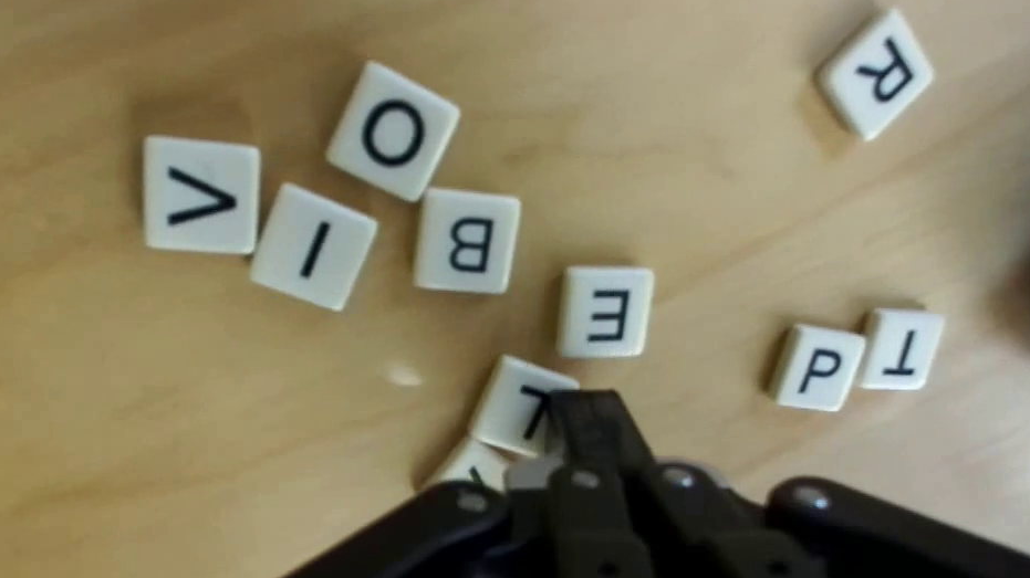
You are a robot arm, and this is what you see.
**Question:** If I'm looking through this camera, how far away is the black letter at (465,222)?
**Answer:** Approx. 0.150 m.

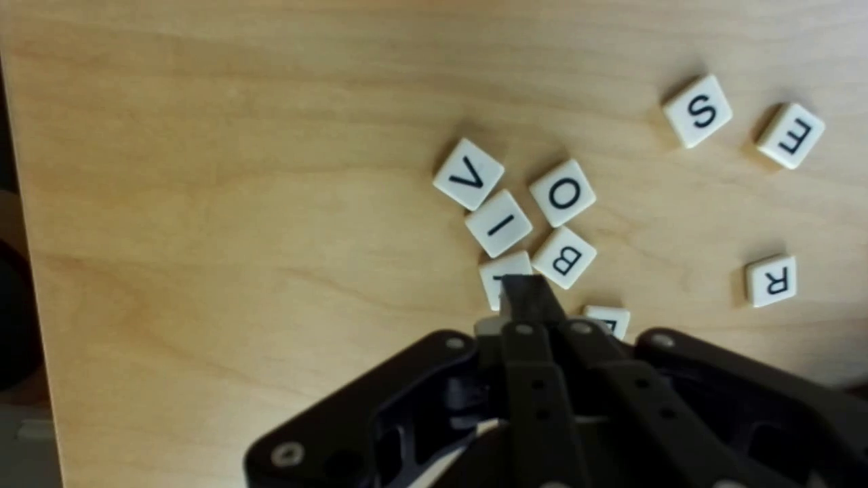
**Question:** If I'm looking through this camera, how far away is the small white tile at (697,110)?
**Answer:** Approx. 0.170 m.

